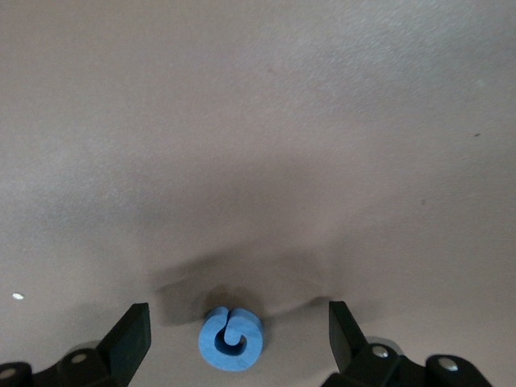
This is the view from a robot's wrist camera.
Estimate the sideways and vertical offset of the small chunky blue toy letter from the gripper's line of sight.
=> Left by 3 millimeters and down by 6 millimeters
